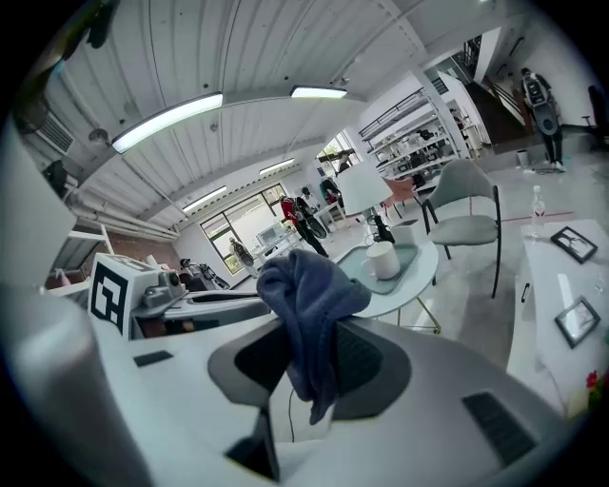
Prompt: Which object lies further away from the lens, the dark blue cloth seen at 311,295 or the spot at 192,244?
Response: the spot at 192,244

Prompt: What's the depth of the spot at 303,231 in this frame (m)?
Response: 2.56 meters

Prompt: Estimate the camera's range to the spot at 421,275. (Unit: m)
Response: 0.33 meters

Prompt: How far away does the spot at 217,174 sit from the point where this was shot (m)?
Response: 2.88 meters

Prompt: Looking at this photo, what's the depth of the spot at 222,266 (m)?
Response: 4.22 meters

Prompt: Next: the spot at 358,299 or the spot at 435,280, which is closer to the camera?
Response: the spot at 358,299

